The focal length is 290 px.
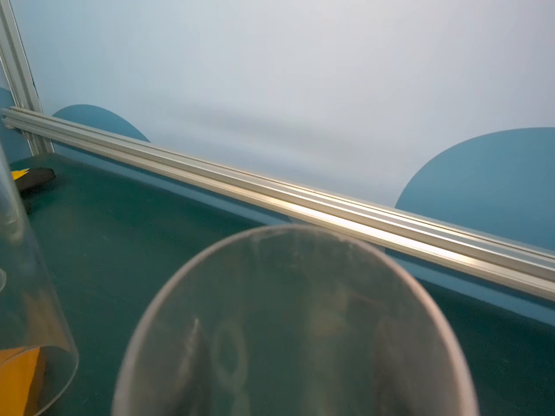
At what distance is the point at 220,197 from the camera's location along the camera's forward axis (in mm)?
473

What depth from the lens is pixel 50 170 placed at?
515 millimetres

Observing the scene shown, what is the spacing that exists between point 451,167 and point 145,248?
37.9 cm

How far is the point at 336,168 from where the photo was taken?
0.368m

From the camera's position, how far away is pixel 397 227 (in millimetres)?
317

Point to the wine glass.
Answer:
[297,318]

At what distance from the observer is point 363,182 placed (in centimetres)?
35.8

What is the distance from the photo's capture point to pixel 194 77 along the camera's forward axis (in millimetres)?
415

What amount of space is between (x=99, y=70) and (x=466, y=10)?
564 mm

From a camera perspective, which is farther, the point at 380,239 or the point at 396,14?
the point at 380,239

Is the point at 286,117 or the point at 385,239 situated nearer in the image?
the point at 385,239

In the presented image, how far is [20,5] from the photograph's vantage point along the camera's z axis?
1.808 feet

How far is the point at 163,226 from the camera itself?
43.5cm

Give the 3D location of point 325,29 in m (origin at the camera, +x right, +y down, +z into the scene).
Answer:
(0.053, -0.184, 0.301)

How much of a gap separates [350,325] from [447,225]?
0.927ft

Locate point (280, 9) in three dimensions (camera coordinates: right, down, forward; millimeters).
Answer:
(4, -213, 313)

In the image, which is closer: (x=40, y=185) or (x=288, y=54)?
(x=288, y=54)

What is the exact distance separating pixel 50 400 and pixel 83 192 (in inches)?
13.84
